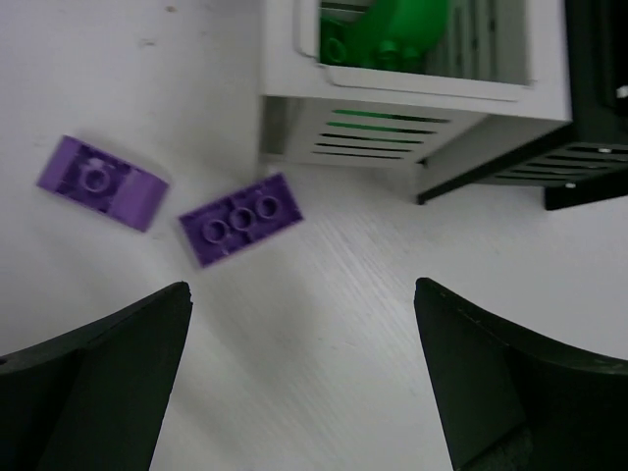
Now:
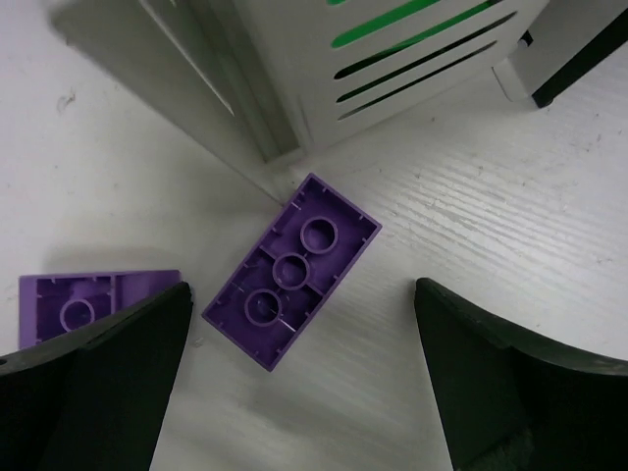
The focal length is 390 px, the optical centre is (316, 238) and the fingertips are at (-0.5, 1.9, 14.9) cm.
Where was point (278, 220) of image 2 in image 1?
[248, 188]
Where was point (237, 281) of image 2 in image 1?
[209, 209]
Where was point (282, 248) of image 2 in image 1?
[242, 204]
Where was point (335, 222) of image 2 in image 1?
[279, 205]
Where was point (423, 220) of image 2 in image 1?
[327, 231]
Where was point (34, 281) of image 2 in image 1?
[78, 144]
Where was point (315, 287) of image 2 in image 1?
[250, 234]
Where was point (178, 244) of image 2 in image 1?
[175, 170]
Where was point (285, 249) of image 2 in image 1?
[244, 205]
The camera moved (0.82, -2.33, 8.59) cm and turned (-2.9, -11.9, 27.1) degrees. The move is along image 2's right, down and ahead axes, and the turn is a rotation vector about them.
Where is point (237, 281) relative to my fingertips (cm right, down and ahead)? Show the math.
In image 1: (209, 209)
Lens distortion: small
Without the rotation = (209, 209) rotated by (2.9, 11.9, -27.1) degrees = (284, 223)
Disparity in y = 223 - 281 = -58 px
Pixels from centre = 223 - 238 = -15 px
Depth = (focal length · move down - pixels from centre · move ahead) / disparity = (390 · (-2.33) - (-15) · 8.59) / (-58) = (-908.7 - (-128.85)) / (-58) = -779.85 / (-58) = 13.4 cm
Right of the camera = (x - centre x) · depth / focal length = (237 - 316) · 13.4 / 390 = -2.7 cm
Down from the camera = (y - centre y) · depth / focal length = (281 - 238) · 13.4 / 390 = 1.5 cm
From the fingertips = (right, down, depth) - fingertips = (-2.7, 1.5, 13.4) - (-0.5, 1.9, 14.9) = (-2.2, -0.4, -1.5) cm
Between the fingers? maybe
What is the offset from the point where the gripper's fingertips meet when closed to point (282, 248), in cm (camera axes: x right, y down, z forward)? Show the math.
In image 1: (242, 204)
Lens distortion: small
Without the rotation = (242, 204) rotated by (2.9, 11.9, -27.1) degrees = (309, 204)
Disparity in y = 204 - 248 = -44 px
Pixels from centre = 204 - 238 = -34 px
Depth = (focal length · move down - pixels from centre · move ahead) / disparity = (390 · (-2.33) - (-34) · 8.59) / (-44) = (-908.7 - (-292.06)) / (-44) = -616.64 / (-44) = 14.0 cm
Right of the camera = (x - centre x) · depth / focal length = (282 - 316) · 14.0 / 390 = -1.2 cm
Down from the camera = (y - centre y) · depth / focal length = (248 - 238) · 14.0 / 390 = 0.4 cm
From the fingertips = (right, down, depth) - fingertips = (-1.2, 0.4, 14.0) - (-0.5, 1.9, 14.9) = (-0.7, -1.5, -0.9) cm
Between the fingers? maybe
